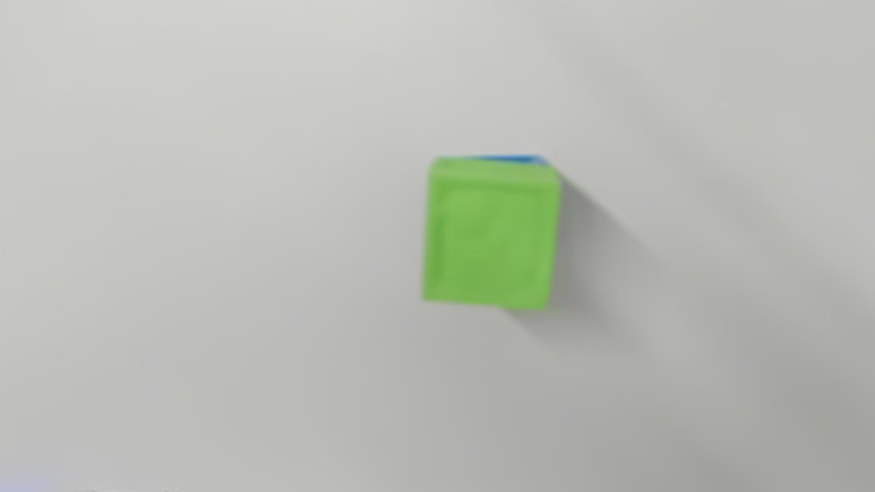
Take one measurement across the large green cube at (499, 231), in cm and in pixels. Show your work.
True size ≈ 5.2 cm
Opposite edges: (428, 227), (555, 235)
Apparent size = √((555 − 428)² + (235 − 227)²) = 127 px
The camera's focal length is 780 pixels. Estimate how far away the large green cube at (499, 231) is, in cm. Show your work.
Distance from the camera = focal length × true size / apparent size = 780 × 5.2 / 127 = 31.9 cm
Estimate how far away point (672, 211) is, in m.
0.423
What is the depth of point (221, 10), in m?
0.393
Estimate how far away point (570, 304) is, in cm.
43.6
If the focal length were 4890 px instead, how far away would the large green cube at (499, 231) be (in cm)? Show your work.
Distance from the camera = focal length × true size / apparent size = 4890 × 5.2 / 127 = 200.2 cm
